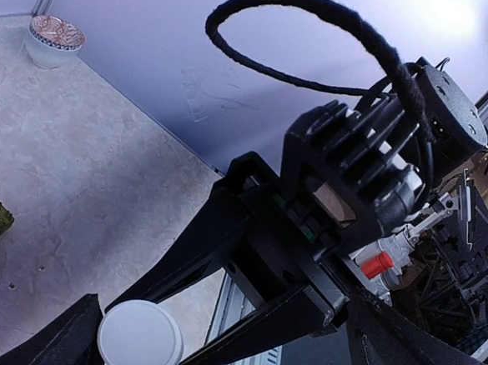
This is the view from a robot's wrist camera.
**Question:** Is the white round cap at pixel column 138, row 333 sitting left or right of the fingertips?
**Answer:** Left.

